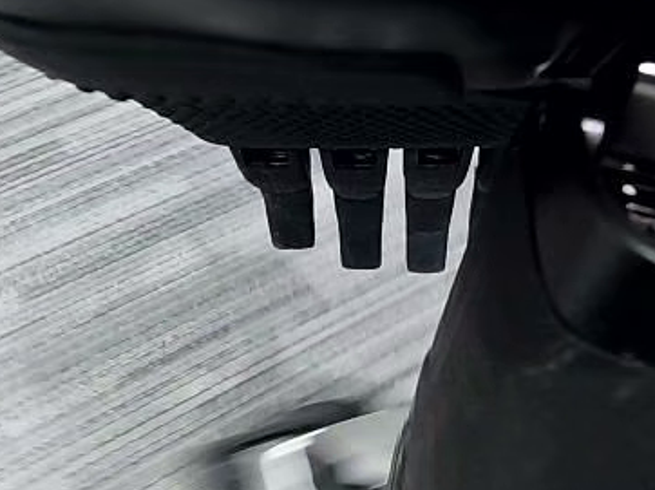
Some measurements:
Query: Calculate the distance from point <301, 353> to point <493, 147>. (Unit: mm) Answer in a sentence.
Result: A straight line from point <301, 353> to point <493, 147> would be 529mm long.
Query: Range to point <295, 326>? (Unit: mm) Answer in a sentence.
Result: The estimated depth of point <295, 326> from the camera is 593mm.
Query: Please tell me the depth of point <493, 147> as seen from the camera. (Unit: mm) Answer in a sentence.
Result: Measured from the camera, point <493, 147> is 77mm away.
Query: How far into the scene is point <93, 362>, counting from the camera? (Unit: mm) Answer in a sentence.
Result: Seen from the camera, point <93, 362> lies at a depth of 589mm.
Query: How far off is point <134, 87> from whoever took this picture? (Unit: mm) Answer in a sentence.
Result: The distance from the camera to point <134, 87> comes out to 70mm.
